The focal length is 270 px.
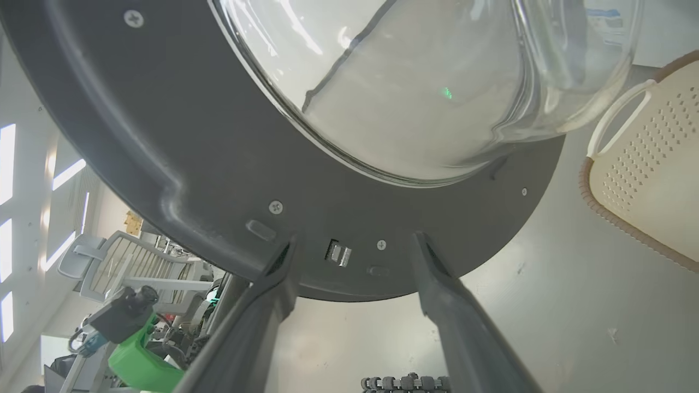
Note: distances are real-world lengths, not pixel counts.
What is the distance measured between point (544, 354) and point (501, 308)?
118 mm

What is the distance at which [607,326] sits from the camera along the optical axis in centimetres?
40.3

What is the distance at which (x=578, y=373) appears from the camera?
1.346 feet

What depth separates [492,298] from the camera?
1.944ft

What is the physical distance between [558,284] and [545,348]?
0.392 ft

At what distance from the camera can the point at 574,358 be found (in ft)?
1.392

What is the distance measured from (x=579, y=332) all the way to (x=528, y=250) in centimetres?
18.0

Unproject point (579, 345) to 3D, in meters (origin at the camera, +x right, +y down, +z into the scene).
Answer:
(0.381, 0.208, 0.426)

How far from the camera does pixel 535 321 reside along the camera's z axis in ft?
1.640

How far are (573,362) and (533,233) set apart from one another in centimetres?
25.5

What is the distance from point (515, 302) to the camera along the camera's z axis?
548mm

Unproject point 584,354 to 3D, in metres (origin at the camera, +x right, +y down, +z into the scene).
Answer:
(0.382, 0.219, 0.416)

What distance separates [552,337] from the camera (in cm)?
46.5

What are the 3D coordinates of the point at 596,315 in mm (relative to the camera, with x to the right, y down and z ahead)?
(406, 158, 421)

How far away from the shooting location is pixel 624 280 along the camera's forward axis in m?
0.405

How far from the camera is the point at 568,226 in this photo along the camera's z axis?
1.679ft
